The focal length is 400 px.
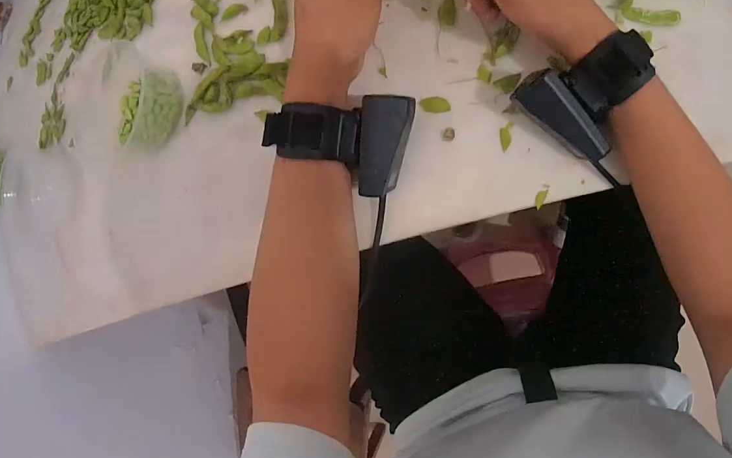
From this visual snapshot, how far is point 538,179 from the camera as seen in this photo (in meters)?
0.270

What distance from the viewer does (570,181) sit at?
10.42 inches

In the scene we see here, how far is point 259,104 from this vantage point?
1.060 ft

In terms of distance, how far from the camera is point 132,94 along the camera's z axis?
34.3 centimetres

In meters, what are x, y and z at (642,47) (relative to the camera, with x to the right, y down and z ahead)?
(0.159, -0.116, 0.181)

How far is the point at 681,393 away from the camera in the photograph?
1.018ft

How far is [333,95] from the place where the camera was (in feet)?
0.822

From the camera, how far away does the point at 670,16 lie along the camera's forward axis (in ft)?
0.714

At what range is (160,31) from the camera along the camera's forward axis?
1.133ft

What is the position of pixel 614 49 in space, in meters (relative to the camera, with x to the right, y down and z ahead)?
(0.140, -0.111, 0.186)

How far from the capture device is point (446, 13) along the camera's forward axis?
0.887ft

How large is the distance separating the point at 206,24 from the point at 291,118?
0.179 m

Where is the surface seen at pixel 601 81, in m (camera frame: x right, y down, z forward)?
(0.139, -0.095, 0.202)
